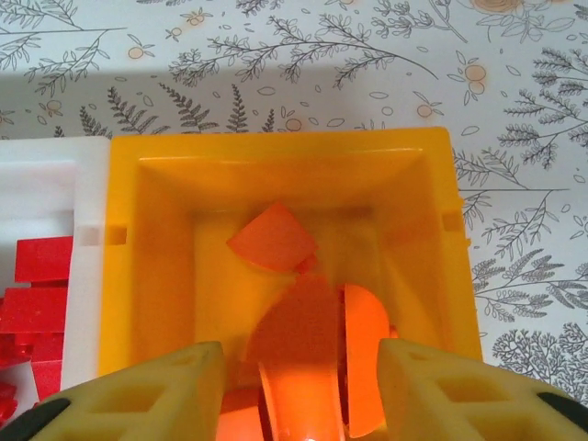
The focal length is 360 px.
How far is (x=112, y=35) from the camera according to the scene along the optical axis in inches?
8.56

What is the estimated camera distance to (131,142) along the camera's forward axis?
12.2 centimetres

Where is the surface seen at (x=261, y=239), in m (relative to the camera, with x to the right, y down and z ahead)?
(-0.016, 0.009, 0.160)

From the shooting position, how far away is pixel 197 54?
0.711 ft

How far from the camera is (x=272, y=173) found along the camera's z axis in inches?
5.39

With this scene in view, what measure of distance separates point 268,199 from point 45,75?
6.32 inches

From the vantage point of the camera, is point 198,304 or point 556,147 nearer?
point 198,304

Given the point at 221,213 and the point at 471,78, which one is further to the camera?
the point at 471,78

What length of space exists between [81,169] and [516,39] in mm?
258

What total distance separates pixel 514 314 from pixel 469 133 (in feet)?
0.347

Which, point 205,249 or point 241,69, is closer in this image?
point 205,249

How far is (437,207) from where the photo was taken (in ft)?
0.405

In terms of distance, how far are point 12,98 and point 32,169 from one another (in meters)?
0.124

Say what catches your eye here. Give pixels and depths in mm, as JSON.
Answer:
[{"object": "orange-yellow bin", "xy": [148, 277], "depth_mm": 128}]

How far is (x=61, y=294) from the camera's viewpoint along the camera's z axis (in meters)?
0.153

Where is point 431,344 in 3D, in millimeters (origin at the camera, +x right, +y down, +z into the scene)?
(49, 45, 129)

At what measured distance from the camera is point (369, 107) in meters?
0.214

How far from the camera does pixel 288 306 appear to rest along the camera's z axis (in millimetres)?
159
